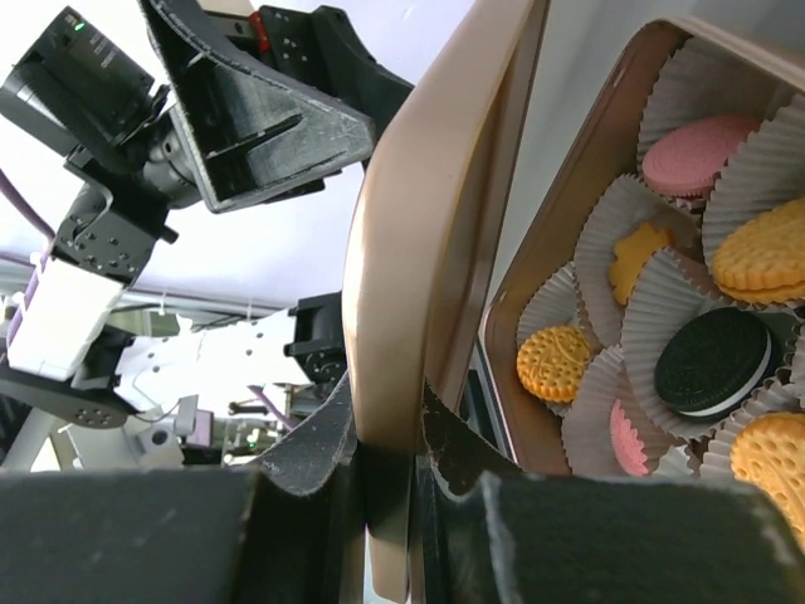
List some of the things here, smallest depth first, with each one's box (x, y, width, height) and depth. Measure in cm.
1. white paper baking cup: [791, 325, 14, 73], 14.6 cm
2. round golden cracker: [731, 413, 74, 136], 14.7 cm
3. white paper baking cup: [701, 379, 99, 100], 15.2 cm
4. round golden cracker: [713, 198, 92, 105], 15.4 cm
5. white paper baking cup: [702, 94, 103, 179], 16.7 cm
6. black sandwich cookie: [654, 308, 127, 114], 17.8 cm
7. pink wafer cookie: [643, 116, 119, 82], 19.4 cm
8. white paper baking cup: [638, 38, 132, 127], 19.9 cm
9. white paper baking cup: [621, 248, 175, 192], 20.3 cm
10. pink wafer cookie: [610, 400, 39, 77], 21.1 cm
11. round golden cracker: [609, 221, 64, 85], 23.6 cm
12. white paper baking cup: [574, 175, 123, 171], 23.6 cm
13. white paper baking cup: [561, 346, 65, 131], 24.3 cm
14. round golden cracker: [517, 326, 74, 78], 26.8 cm
15. white paper baking cup: [516, 262, 83, 155], 28.2 cm

